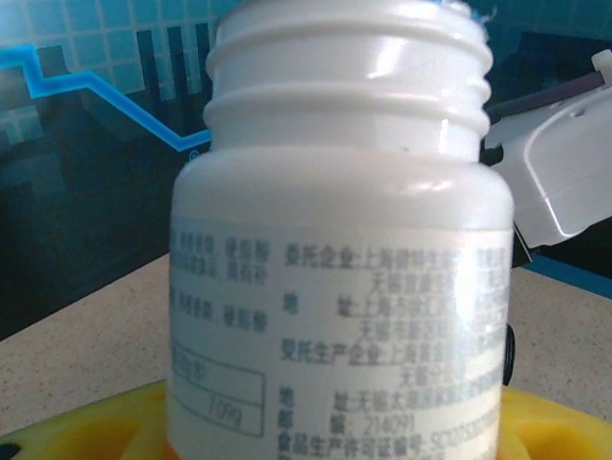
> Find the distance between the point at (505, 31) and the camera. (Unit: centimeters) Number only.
60.7
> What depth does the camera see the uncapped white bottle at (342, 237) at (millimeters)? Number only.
47
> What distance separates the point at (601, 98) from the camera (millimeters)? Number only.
195
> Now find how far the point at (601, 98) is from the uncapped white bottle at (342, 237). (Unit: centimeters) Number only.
19.9
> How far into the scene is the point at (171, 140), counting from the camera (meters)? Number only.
0.631
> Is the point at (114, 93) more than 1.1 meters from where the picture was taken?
No.
